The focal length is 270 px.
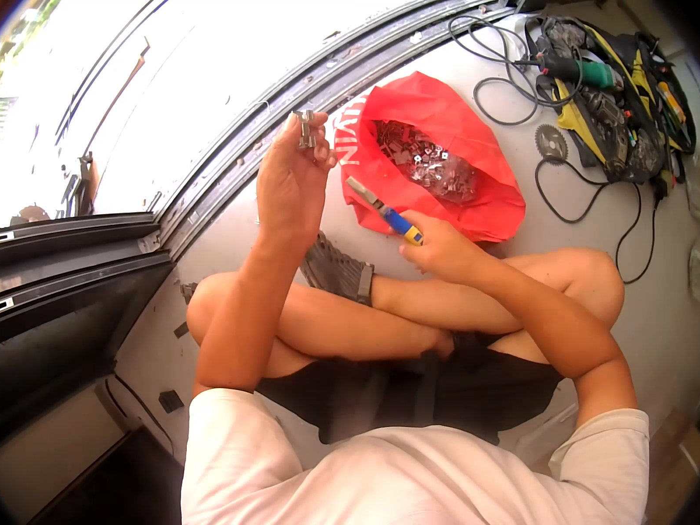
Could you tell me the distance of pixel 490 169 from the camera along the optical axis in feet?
1.37

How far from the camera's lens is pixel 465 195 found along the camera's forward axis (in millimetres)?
486

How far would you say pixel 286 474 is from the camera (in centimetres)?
21.8

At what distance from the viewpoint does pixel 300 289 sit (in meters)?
0.43

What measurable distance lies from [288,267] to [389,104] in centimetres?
32.0

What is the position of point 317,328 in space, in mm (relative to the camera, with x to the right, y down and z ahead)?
(-48, 97, 388)

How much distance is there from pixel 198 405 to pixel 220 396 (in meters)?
0.04

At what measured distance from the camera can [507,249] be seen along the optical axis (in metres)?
0.50

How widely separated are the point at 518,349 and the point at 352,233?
0.39m

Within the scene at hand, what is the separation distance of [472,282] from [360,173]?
10.67 inches

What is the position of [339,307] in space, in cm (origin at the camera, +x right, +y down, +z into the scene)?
(-1.7, 7.3, 42.7)

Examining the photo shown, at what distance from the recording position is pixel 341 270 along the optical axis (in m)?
0.48

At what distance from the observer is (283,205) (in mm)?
245

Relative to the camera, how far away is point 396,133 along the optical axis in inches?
19.92

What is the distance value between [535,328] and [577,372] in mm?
93

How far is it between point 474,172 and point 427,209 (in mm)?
180

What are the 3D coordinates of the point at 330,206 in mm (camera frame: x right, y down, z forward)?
(-40, -116, 550)

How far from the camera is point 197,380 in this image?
11.08 inches
